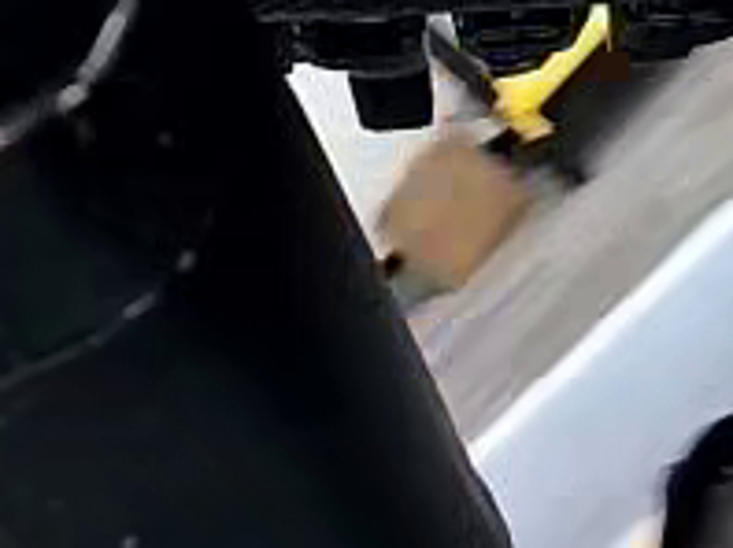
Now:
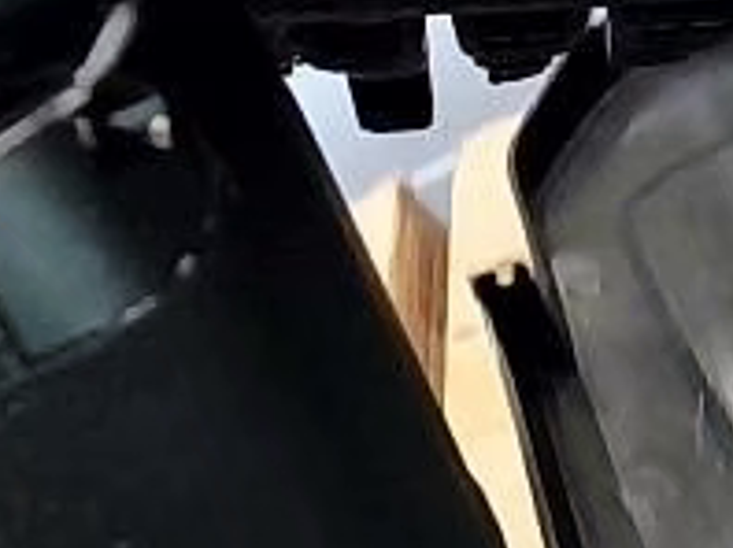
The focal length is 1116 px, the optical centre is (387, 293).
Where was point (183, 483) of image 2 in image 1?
on the gripper
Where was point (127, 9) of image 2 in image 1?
on the gripper
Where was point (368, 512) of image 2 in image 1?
on the gripper
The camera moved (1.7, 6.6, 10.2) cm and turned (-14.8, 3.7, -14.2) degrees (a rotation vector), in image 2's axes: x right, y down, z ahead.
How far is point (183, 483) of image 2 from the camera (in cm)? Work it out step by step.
Match in image 1: it moves with the camera, so can't triangulate
Depth ~ 6.6 cm
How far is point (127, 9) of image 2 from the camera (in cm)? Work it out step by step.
Match in image 1: it moves with the camera, so can't triangulate
Depth ~ 6.1 cm
